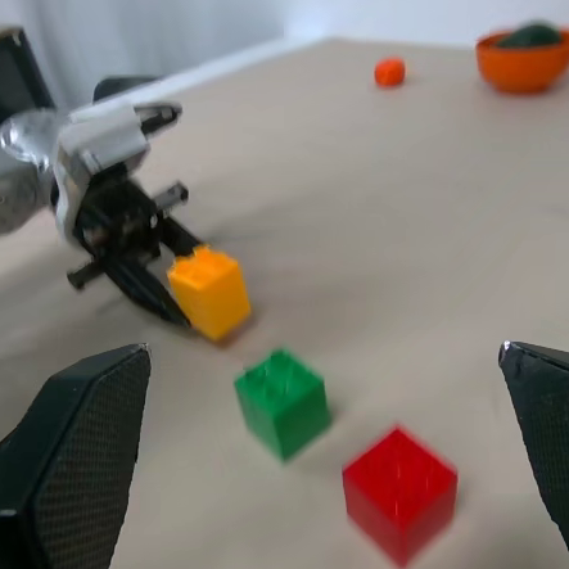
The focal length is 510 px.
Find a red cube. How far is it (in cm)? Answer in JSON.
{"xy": [400, 492], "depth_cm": 17.4}
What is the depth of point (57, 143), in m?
0.270
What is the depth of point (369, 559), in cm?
19.1
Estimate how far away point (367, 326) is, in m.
0.293
